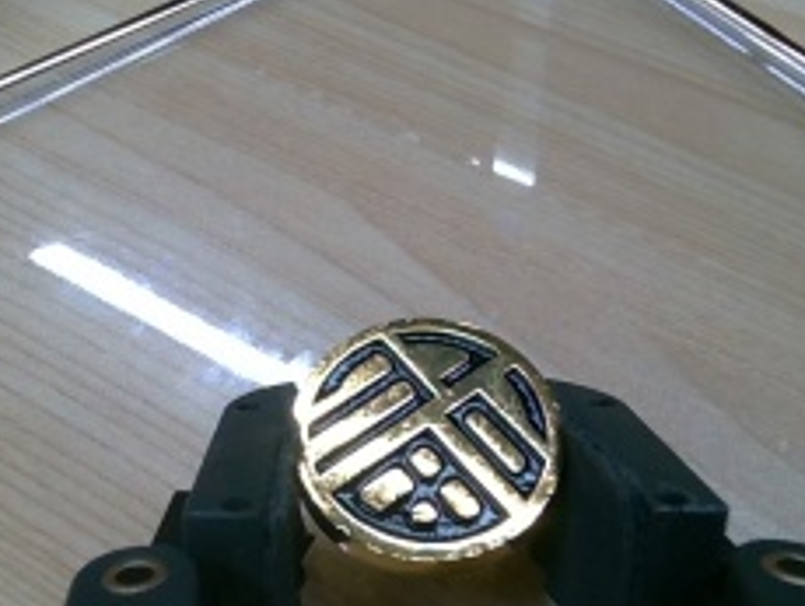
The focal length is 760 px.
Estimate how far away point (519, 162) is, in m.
0.151
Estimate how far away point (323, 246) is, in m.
0.141
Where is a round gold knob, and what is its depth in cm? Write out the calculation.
Location: (421, 411)
Endpoints: (302, 441), (558, 441)
Apparent span = 558 − 302 = 256 px
True span ≈ 2.9 cm
Depth = focal length × true span ÷ apparent span = 760 × 2.9 ÷ 256 = 8.6 cm
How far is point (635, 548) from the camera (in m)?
0.070
